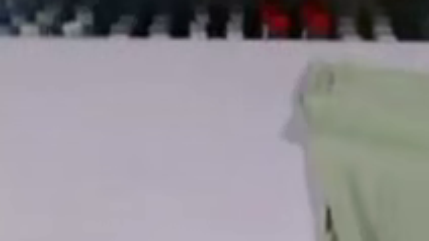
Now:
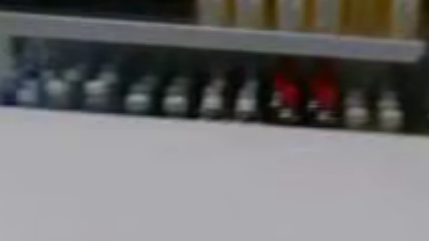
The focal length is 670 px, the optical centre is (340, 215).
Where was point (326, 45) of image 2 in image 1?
out of view
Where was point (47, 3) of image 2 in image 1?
out of view
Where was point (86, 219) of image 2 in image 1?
[113, 150]
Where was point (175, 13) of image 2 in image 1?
out of view
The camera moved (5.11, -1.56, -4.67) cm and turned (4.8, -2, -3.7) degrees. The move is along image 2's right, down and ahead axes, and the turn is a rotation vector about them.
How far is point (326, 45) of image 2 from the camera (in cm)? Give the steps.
Match in image 1: out of view, so can't triangulate
Depth by eye ≈ 125.3 cm
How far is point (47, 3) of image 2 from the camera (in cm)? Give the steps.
Match in image 1: out of view, so can't triangulate
Depth by eye ≈ 122.2 cm
